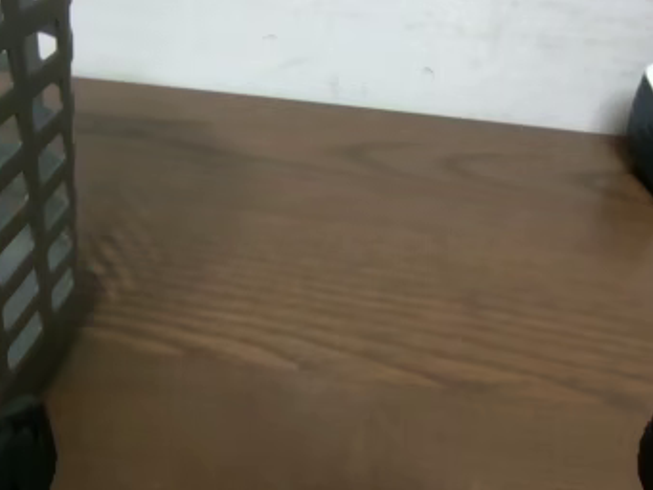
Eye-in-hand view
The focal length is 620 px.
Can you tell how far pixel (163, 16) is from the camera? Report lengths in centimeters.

Estimated at 58.6 centimeters.

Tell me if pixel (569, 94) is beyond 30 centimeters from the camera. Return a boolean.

true

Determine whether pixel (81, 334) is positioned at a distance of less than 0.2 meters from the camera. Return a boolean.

false

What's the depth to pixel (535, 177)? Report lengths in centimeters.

51.8 centimeters, roughly.

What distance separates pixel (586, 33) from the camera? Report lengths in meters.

0.549 meters, roughly.

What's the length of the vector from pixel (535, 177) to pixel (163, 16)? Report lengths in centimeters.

Estimated: 37.5 centimeters.

